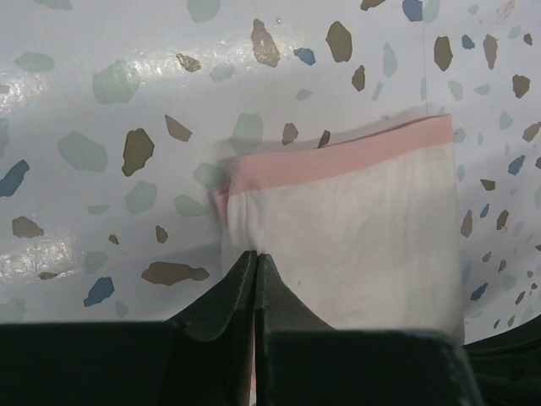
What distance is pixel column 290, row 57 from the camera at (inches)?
6.1 inches
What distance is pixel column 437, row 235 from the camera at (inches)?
8.2 inches
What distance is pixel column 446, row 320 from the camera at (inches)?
8.9 inches
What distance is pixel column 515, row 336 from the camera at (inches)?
7.3 inches
